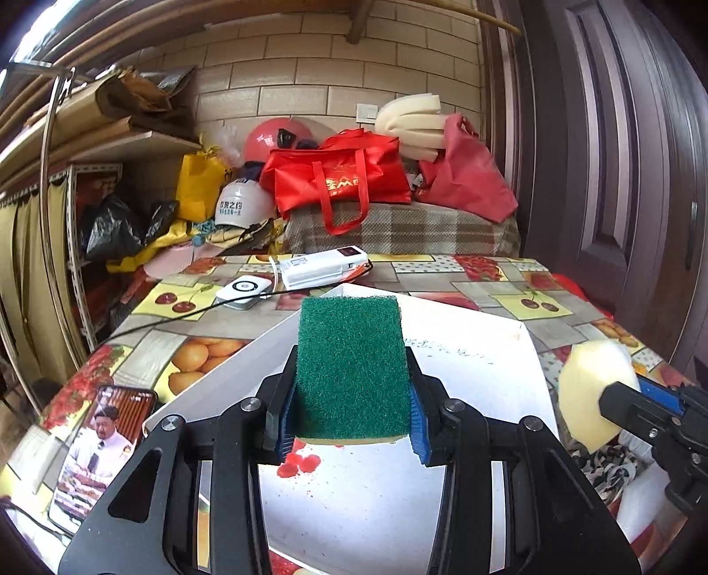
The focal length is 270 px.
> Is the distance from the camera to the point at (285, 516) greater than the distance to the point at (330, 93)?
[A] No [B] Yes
A
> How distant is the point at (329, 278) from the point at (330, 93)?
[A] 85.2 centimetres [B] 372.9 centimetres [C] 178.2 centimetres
A
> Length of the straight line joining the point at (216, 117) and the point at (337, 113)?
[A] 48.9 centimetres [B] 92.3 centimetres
A
